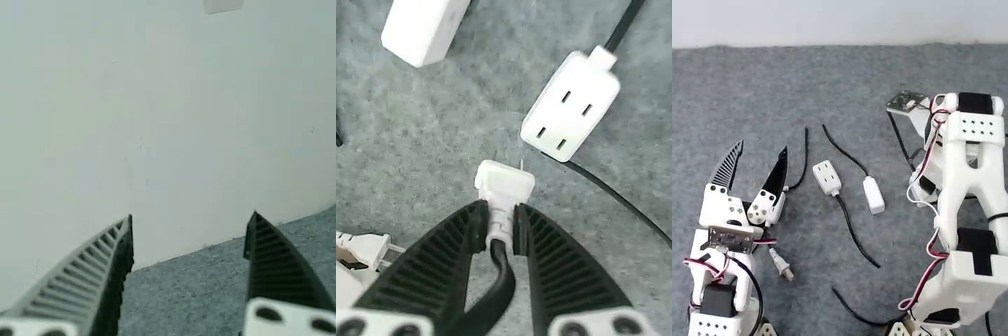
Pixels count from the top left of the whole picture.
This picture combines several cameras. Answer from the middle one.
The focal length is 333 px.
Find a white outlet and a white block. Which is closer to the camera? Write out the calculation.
White outlet: pixel (570, 107), depth ≈ 16.8 cm
White block: pixel (429, 15), depth ≈ 14.5 cm
Compare the depths: 14.5 < 16.8
Answer: white block
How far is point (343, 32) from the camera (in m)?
0.178
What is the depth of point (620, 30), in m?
0.164
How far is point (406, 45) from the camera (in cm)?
15.1
